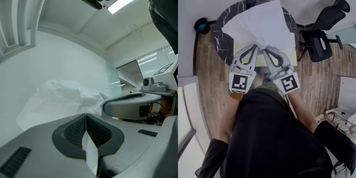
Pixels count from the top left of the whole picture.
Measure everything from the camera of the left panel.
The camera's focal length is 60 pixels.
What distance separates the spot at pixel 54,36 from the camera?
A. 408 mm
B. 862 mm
B.
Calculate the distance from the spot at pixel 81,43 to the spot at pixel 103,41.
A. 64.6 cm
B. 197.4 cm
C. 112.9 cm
C.
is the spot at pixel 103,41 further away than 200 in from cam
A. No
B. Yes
A.
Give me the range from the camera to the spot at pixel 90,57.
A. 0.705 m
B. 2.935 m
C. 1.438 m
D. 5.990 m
C.
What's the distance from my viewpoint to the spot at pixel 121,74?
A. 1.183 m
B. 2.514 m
B.
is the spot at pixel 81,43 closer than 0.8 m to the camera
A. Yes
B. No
B.
